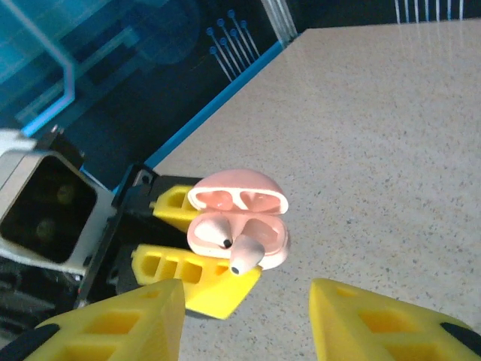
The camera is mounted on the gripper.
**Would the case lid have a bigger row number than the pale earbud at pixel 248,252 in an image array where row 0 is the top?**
no

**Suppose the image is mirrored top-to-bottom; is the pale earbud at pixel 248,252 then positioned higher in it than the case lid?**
yes

